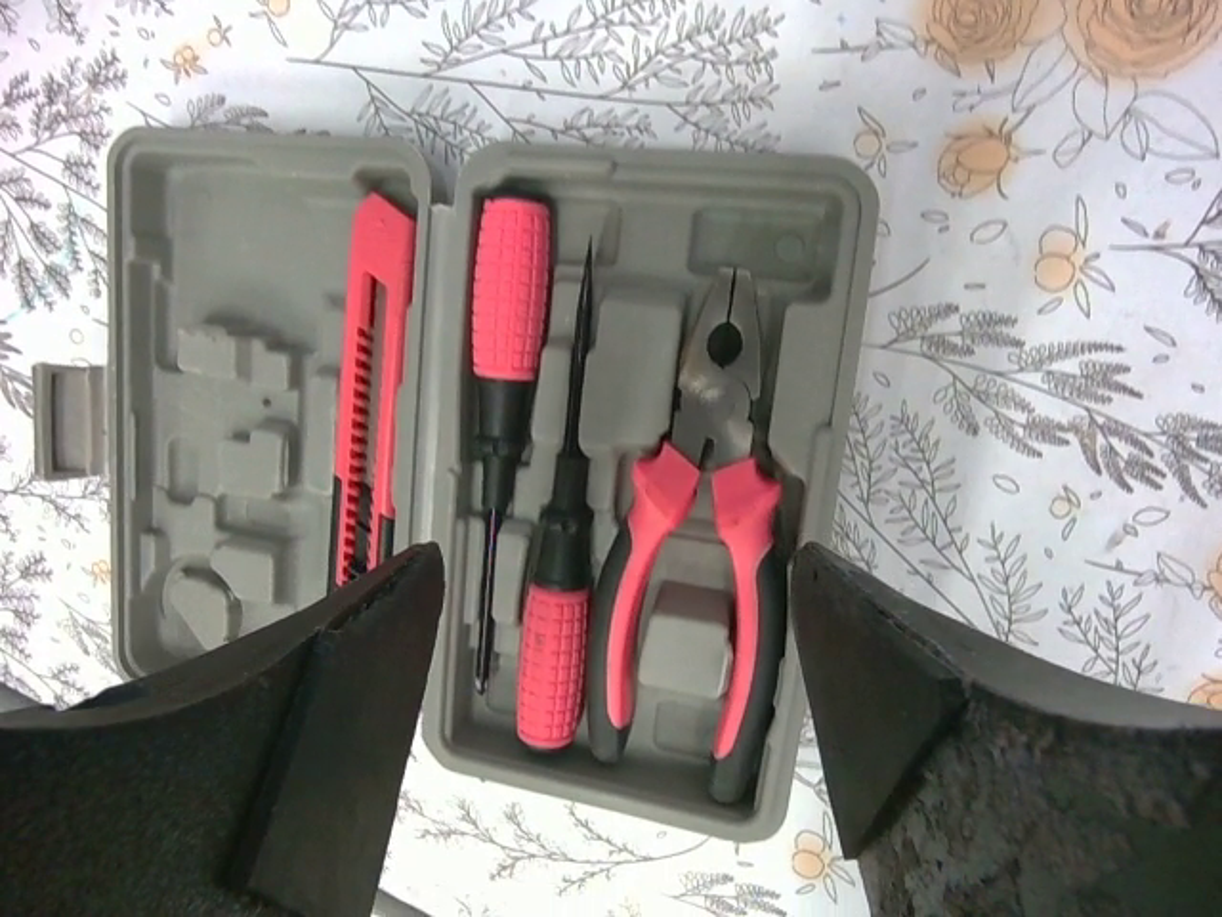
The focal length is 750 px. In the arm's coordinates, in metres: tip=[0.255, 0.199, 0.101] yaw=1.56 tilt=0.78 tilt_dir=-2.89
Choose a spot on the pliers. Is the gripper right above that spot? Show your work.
Pliers: pixel (711, 438)
Spot straight below the gripper: (679, 501)
Gap right in the picture: about 0.009 m
Gap up in the picture: about 0.018 m
Picture right, in the arm's axes = (cos(yaw), sin(yaw)) = (cos(1.56), sin(1.56)) = (0.011, 1.000)
Picture up, in the arm's axes = (-sin(yaw), cos(yaw)) = (-1.000, 0.011)
Move = gap right * picture right + gap up * picture up = 0.009 * (0.011, 1.000) + 0.018 * (-1.000, 0.011) = (-0.018, 0.009) m
New position = tip + move = (0.255, 0.199) + (-0.018, 0.009) = (0.237, 0.208) m
Length of the move = sqrt((-0.018)^2 + 0.009^2) = 0.02012 m
Lined up (within 0.02 m)? 0.02012 >= 0.02, so no
